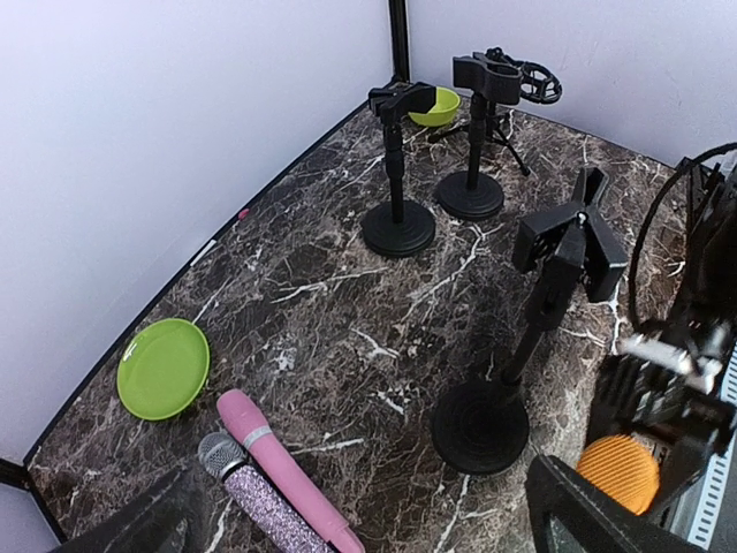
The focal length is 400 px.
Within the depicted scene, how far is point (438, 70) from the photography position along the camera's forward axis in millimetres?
897

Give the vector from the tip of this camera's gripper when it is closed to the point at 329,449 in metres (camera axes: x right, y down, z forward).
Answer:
(-0.035, 0.137, 0.319)

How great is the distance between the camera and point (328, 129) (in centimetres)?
81.2

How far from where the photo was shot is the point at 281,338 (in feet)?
1.656

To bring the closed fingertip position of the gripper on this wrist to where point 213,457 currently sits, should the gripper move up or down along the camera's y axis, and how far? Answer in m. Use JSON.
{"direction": "down", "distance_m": 0.136}

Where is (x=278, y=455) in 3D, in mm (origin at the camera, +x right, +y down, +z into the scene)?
(-85, 186, 381)

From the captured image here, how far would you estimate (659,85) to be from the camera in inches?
22.72

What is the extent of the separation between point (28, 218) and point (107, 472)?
343 millimetres

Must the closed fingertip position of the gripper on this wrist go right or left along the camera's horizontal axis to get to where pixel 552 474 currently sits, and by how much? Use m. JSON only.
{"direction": "right", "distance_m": 0.043}

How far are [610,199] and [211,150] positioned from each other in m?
0.677

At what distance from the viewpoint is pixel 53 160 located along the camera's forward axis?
0.372 metres

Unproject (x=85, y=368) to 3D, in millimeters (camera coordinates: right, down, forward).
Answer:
(-432, 142, 513)

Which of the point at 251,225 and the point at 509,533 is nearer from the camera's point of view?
the point at 509,533

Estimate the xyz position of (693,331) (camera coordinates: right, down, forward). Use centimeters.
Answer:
(20.7, 3.3, 18.1)

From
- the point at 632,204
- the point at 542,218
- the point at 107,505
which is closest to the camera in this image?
the point at 542,218

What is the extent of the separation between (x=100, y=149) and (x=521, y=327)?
23.30 inches

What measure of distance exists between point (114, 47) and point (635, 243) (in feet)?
2.613

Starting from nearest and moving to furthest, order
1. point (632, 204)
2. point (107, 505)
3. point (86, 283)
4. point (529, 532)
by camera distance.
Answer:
point (529, 532), point (107, 505), point (86, 283), point (632, 204)

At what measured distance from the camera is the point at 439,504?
0.361 metres

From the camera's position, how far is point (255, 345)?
0.504 meters

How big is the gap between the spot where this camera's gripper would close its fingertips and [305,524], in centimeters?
31.8

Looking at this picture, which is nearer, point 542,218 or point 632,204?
point 542,218

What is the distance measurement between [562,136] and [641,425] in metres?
0.697

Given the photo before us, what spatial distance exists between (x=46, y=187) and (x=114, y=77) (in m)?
0.163

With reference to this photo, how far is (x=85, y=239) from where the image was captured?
1.485 ft

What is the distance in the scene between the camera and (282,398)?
1.492ft

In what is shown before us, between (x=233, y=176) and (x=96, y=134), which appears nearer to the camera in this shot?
(x=96, y=134)
